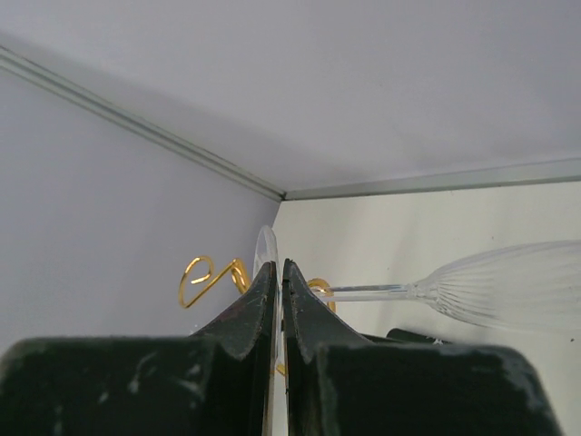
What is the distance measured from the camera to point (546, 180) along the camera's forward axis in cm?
39.5

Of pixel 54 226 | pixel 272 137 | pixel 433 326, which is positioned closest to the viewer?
pixel 433 326

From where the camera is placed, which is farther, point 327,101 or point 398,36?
point 327,101

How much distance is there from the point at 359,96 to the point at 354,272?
0.290 metres

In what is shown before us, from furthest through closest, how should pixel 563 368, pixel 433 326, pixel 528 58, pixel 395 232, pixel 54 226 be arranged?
pixel 54 226, pixel 395 232, pixel 433 326, pixel 563 368, pixel 528 58

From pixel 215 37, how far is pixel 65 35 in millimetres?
290

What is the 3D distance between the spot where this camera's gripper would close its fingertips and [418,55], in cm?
28.0

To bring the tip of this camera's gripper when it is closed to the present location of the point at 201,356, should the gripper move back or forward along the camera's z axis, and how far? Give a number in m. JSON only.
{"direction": "back", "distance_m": 0.116}

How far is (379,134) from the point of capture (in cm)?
49.6

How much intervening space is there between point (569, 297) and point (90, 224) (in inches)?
31.98

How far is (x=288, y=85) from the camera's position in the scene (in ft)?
1.496

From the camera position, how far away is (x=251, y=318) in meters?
0.087

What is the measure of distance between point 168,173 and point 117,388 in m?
0.855

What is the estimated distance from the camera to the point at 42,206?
0.709 meters

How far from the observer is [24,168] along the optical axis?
69.4 centimetres

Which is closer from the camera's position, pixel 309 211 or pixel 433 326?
pixel 433 326

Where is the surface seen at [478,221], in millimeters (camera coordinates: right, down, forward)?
(236, 0, 443)

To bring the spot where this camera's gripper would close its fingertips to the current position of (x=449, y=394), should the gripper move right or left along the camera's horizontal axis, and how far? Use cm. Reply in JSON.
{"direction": "right", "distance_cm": 1.8}

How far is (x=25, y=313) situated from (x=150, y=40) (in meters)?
0.590

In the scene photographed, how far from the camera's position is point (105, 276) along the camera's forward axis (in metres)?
0.769

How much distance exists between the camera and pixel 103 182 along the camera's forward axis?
2.510ft

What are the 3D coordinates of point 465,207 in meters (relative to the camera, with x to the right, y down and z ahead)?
(0.230, -0.018, 0.466)

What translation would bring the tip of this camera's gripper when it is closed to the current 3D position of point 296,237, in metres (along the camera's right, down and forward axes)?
(0.017, 0.016, 0.640)

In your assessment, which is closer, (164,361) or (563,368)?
(164,361)

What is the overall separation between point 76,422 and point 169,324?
88.1 cm

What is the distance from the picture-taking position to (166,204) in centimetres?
83.0

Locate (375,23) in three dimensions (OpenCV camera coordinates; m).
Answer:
(0.075, -0.174, 0.310)
